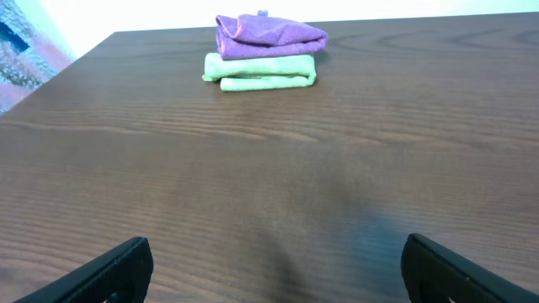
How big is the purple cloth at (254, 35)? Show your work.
Physical size ≈ 15.0 cm
Endpoints: (216, 38), (323, 31)
Size in the image = √((323 - 216)² + (38 - 31)²) = 107 px
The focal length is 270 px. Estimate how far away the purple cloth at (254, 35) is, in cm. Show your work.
Distance = focal length × physical size / size in the image = 270 × 15.0 / 107 = 37.9 cm
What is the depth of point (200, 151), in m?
0.330
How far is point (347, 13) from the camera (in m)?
0.550
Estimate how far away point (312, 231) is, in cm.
24.0
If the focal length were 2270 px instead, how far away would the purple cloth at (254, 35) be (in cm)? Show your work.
Distance = focal length × physical size / size in the image = 2270 × 15.0 / 107 = 318.2 cm
